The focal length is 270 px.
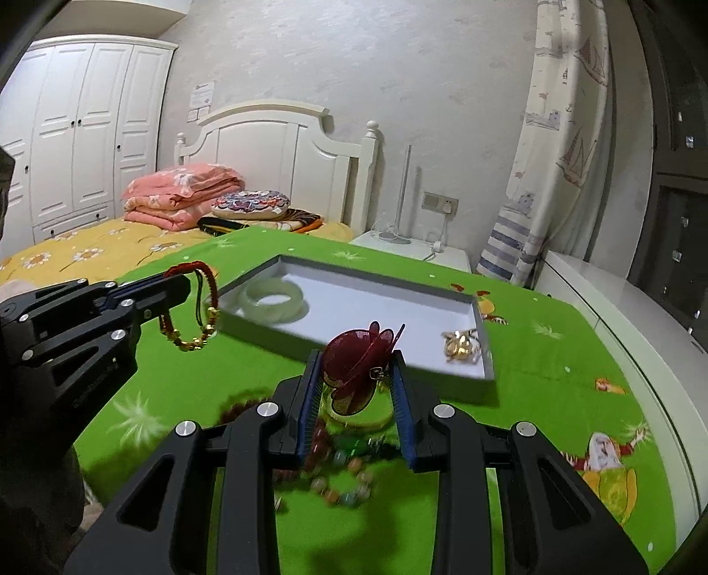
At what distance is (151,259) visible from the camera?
768mm

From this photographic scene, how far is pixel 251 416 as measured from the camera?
7.0 cm

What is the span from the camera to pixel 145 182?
114.5 cm

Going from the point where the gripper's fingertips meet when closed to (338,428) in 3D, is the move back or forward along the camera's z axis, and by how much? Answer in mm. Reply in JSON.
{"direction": "forward", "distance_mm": 48}

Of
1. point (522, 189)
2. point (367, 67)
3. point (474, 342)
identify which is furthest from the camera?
point (367, 67)

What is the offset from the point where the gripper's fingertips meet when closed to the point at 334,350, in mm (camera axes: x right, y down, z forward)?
(-10, -12, -14)

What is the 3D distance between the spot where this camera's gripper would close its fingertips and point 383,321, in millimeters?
189

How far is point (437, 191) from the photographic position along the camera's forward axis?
120.3 cm

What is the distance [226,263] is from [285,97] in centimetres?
134.6

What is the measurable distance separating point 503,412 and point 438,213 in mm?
1180

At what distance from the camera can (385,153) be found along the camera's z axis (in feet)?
3.959

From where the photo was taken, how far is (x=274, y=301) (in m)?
0.324

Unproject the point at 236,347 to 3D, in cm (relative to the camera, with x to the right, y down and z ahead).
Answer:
(-11.6, 5.4, 24.4)

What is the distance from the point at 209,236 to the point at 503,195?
136.0 cm

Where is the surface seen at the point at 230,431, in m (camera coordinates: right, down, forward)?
(-0.037, 0.040, 0.066)

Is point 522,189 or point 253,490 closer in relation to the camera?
point 253,490

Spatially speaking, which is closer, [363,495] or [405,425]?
[405,425]

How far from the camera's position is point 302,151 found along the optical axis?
4.239 ft

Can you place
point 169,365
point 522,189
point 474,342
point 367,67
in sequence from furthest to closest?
point 367,67 → point 522,189 → point 474,342 → point 169,365

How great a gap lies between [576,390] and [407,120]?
50.57 inches

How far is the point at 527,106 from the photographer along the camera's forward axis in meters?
0.746

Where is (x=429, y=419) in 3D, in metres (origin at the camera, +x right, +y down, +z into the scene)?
(0.022, 0.038, 0.073)

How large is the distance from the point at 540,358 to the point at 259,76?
1865 mm

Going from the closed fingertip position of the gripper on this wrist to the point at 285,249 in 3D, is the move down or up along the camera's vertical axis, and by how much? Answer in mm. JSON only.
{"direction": "up", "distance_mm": 119}

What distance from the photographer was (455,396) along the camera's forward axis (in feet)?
0.698

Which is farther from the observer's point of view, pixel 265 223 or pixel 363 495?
pixel 265 223

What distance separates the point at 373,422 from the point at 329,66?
158.9 cm
